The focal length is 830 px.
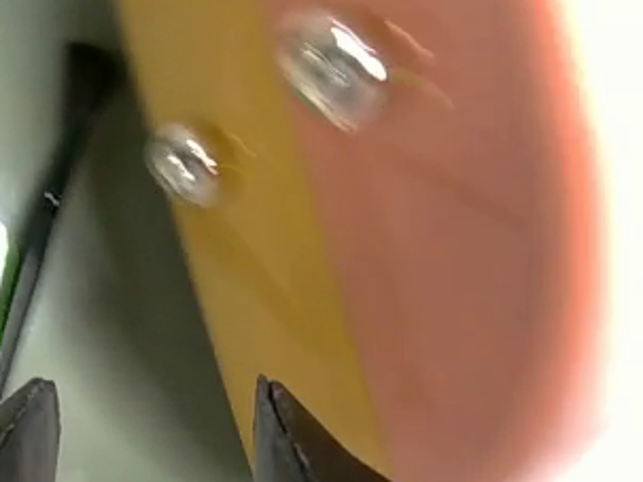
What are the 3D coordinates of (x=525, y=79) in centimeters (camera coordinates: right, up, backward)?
(3.4, 2.7, -15.1)

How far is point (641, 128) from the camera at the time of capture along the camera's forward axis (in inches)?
6.17

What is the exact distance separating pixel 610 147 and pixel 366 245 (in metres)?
0.058

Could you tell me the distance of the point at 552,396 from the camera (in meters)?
0.167

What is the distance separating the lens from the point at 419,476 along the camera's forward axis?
200mm

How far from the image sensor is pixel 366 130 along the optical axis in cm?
18.5

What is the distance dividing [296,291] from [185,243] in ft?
0.197

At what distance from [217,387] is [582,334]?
0.590ft

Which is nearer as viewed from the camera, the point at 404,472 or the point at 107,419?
the point at 404,472

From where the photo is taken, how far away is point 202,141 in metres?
0.236

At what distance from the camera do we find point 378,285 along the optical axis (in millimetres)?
193

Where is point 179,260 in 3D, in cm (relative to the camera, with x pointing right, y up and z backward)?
(-6.0, -0.8, -34.5)

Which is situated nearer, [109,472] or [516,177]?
[516,177]

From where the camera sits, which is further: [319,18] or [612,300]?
[319,18]

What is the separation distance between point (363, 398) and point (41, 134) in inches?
7.61

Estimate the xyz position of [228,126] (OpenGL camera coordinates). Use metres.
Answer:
(-0.026, 0.031, -0.230)

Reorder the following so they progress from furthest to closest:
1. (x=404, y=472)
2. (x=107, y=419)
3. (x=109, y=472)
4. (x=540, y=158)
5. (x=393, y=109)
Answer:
1. (x=107, y=419)
2. (x=109, y=472)
3. (x=404, y=472)
4. (x=393, y=109)
5. (x=540, y=158)

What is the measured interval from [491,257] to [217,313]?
0.116 m

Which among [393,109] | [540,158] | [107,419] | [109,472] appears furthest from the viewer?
[107,419]

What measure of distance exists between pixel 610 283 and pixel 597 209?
1.5 cm

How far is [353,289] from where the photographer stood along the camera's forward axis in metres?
0.201

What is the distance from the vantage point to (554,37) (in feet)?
0.491

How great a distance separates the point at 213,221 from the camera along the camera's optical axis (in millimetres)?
247
